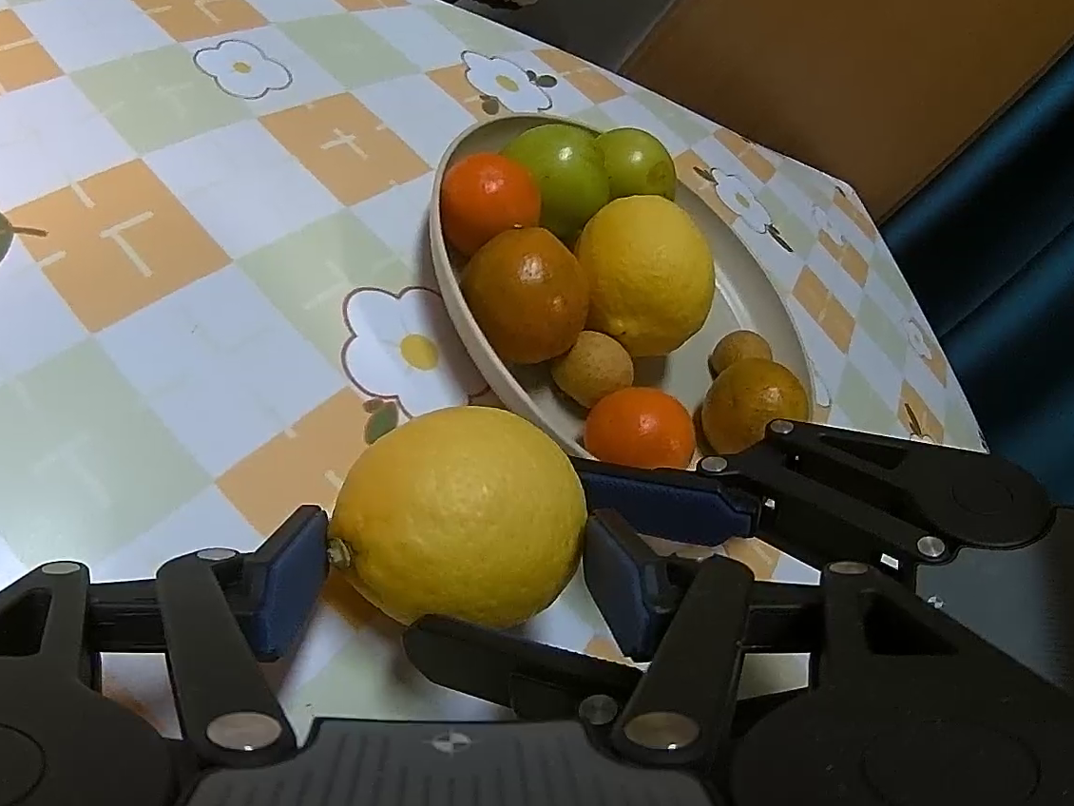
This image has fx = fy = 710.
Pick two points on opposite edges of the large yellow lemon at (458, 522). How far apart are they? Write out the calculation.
True size ≈ 4.8 cm
Endpoints: (454, 619), (464, 405)
Apparent size = √((464 - 454)² + (619 - 405)²) = 214 px
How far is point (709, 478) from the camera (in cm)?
17.3
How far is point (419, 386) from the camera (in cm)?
23.1
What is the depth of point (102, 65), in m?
0.240
